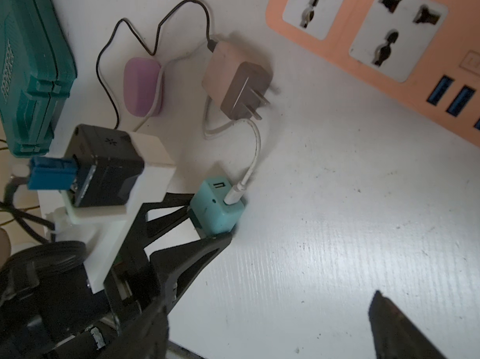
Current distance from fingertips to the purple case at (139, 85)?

25.7cm

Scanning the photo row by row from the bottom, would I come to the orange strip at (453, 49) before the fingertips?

no

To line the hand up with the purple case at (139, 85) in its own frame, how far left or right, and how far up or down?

left by 13.4cm, then up by 3.6cm

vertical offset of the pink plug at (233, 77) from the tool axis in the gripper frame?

up by 5.6cm

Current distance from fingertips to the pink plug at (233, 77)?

15.2cm

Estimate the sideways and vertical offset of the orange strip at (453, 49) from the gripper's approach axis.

right by 8.2cm, then up by 7.9cm

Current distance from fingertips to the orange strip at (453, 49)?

13.1cm

